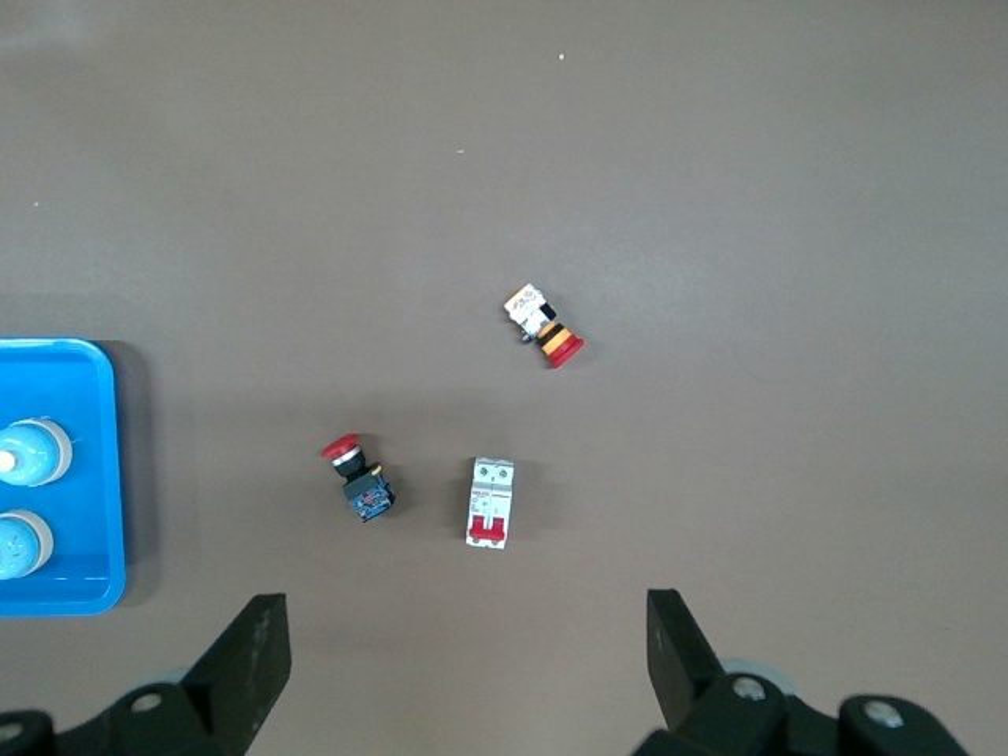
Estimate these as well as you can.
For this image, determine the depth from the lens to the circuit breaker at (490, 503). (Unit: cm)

52.9 cm.

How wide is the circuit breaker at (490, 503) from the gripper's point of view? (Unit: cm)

3.5 cm.

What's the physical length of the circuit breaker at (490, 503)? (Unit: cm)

7.7 cm.

